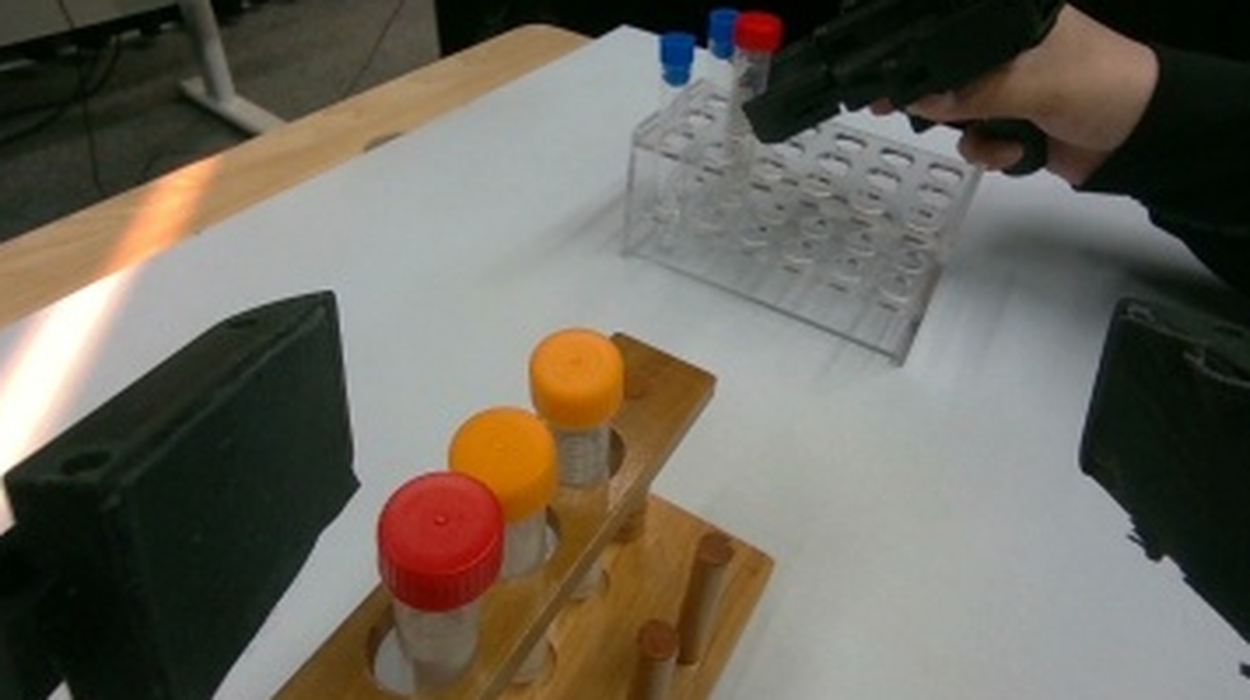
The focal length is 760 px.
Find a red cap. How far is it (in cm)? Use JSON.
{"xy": [439, 530], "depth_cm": 12.5}
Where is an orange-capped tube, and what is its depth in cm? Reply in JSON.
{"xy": [575, 355], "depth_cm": 16.8}
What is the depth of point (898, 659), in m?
0.25
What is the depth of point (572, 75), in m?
0.58
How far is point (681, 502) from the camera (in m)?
0.29
